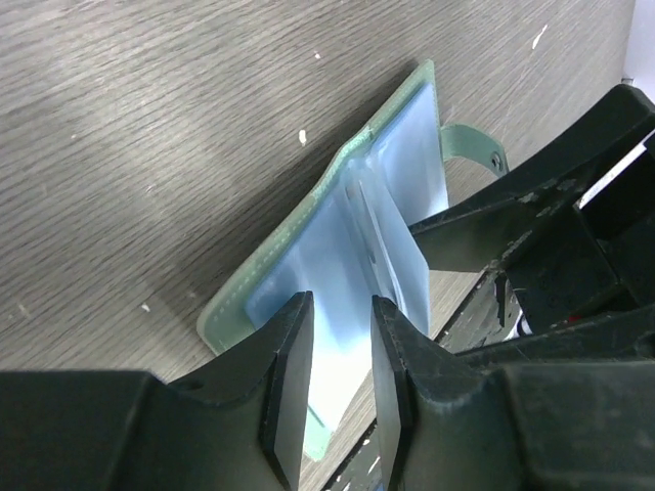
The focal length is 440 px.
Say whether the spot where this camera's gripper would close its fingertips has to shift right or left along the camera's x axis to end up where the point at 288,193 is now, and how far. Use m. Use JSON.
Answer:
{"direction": "left", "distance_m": 0.019}

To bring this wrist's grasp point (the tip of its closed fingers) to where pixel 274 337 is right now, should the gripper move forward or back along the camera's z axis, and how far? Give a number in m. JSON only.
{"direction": "back", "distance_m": 0.048}

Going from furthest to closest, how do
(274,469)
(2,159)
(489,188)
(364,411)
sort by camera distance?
(364,411), (489,188), (2,159), (274,469)

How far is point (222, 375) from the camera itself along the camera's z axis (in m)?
0.079

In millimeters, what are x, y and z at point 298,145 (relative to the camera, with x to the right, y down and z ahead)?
(-11, -37, 166)

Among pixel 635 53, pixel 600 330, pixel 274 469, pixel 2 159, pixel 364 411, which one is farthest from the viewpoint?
pixel 635 53

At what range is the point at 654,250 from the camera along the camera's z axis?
0.156 meters

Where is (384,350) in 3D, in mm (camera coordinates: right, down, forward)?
(12, 22, 92)

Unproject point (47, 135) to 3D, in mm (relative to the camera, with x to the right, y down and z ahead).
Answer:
(-66, -26, 107)

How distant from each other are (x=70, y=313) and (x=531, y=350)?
0.140 metres

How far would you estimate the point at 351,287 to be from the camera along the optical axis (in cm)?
20.2

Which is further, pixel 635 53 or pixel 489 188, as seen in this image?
pixel 635 53

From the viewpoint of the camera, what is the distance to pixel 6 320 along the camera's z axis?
0.111m

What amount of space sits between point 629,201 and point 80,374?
207mm

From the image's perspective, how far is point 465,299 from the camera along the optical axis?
13.26 inches

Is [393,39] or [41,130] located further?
[393,39]

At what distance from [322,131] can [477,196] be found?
2.75 inches

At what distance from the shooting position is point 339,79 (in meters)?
0.172

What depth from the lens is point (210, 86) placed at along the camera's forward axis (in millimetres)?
134

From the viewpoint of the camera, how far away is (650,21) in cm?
50.5

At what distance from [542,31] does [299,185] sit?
0.815 feet

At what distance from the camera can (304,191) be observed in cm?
17.5

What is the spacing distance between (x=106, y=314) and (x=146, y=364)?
0.024 metres

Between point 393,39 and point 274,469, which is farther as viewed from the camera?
point 393,39

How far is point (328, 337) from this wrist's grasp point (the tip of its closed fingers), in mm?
54

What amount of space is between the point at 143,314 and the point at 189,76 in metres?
0.072

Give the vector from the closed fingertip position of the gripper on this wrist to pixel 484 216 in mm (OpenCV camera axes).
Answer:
(62, -31, 32)
